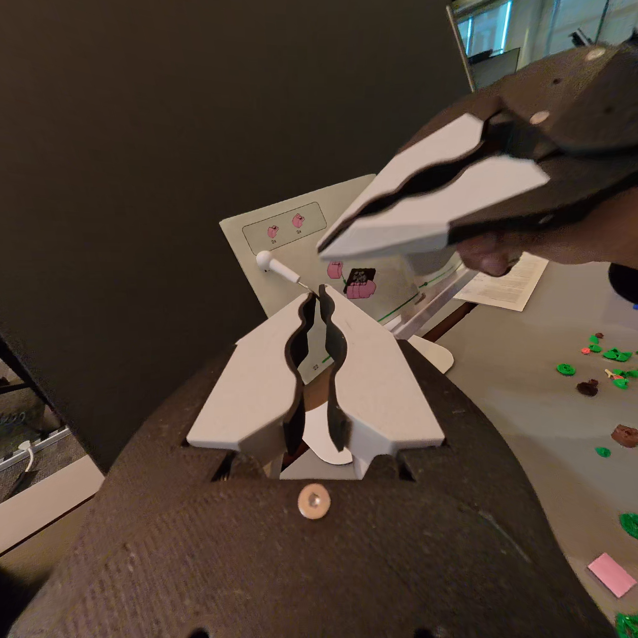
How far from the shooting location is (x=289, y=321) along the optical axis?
0.11 meters

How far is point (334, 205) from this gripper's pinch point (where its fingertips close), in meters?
0.07

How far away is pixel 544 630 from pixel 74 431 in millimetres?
141

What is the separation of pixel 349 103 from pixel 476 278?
451 millimetres

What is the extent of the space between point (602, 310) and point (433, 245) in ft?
1.50

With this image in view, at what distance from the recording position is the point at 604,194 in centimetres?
10.3

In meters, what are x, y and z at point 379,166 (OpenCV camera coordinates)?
(0.047, -0.119, 0.209)

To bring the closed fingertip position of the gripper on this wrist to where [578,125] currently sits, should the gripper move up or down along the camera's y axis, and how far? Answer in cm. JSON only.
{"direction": "up", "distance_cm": 6.5}

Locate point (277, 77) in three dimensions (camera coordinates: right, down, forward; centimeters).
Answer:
(-2.5, -14.7, 16.3)

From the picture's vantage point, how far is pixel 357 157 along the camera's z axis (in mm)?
196

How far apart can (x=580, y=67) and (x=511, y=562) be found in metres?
0.19

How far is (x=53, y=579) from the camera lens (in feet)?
0.14

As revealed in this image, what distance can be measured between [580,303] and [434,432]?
1.710ft

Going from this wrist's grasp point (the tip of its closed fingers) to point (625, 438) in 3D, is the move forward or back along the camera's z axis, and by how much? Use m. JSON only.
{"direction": "forward", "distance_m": 0.081}

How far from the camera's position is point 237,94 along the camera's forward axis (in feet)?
0.48

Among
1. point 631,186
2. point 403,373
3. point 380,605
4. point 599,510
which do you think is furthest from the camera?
point 599,510

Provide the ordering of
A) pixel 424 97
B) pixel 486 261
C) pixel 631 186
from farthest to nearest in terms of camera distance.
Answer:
1. pixel 424 97
2. pixel 486 261
3. pixel 631 186

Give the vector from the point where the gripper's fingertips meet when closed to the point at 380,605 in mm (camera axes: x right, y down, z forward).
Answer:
(9, 56, -114)

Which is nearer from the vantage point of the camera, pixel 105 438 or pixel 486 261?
pixel 105 438

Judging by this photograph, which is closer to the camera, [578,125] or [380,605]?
[380,605]

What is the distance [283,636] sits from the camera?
37 millimetres

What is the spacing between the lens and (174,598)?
0.04 metres

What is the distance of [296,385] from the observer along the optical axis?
79 mm

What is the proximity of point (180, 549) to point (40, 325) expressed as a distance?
10.3 cm

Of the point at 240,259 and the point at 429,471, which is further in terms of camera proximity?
the point at 240,259

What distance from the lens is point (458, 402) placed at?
74mm

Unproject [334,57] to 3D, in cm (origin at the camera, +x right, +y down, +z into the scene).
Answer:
(1.1, -18.4, 18.9)
